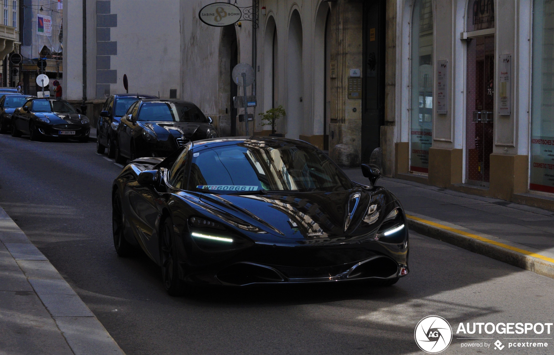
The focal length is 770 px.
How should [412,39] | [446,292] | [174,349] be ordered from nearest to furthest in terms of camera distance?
[174,349] < [446,292] < [412,39]

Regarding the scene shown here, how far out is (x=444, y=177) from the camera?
13703 millimetres

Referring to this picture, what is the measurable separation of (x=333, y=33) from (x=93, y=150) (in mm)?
9274

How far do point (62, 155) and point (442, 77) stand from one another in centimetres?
1188

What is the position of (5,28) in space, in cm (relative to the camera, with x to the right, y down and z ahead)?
(-2383, -1311, 6781)

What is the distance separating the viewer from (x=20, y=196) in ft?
42.7

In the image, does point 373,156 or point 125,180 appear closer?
point 125,180

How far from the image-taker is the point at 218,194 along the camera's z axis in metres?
6.28

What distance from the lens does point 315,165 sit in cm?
696

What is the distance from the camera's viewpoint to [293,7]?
22.4m

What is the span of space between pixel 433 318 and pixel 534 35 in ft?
23.7

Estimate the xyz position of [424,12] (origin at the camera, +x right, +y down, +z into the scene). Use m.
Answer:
(2.85, -3.20, 14.98)

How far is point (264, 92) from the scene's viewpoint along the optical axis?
25766 millimetres

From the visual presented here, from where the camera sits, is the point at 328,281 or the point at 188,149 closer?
the point at 328,281

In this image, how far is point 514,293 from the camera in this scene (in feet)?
21.2

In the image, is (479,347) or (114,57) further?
(114,57)

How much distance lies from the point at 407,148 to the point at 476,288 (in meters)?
9.27

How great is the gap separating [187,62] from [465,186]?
26052 millimetres

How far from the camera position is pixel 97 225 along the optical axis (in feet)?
32.9

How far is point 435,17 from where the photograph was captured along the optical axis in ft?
46.3

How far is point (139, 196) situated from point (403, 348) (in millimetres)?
3410

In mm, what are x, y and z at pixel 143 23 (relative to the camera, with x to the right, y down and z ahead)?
(-7211, -8275, 41594)

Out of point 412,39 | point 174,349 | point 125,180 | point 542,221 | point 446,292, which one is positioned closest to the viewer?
point 174,349
